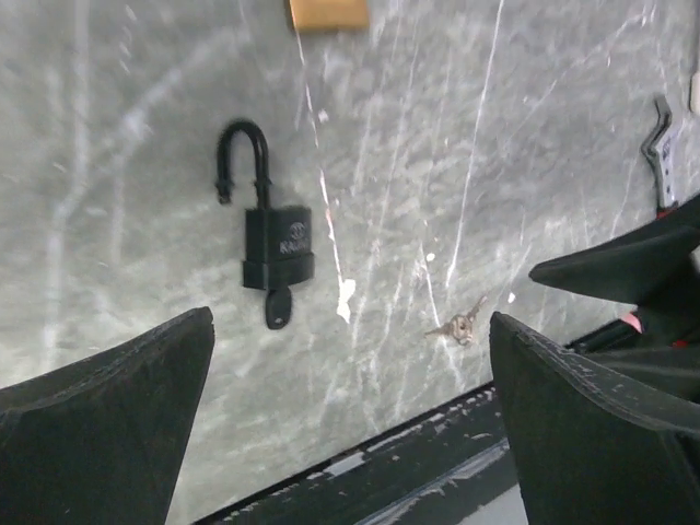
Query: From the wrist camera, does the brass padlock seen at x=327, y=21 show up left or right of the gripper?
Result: Left
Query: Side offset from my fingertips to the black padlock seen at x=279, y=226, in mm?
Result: Left by 51mm
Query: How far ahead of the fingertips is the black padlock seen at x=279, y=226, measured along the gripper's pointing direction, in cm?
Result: 12.2cm
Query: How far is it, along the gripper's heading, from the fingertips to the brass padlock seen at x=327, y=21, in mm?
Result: 238mm
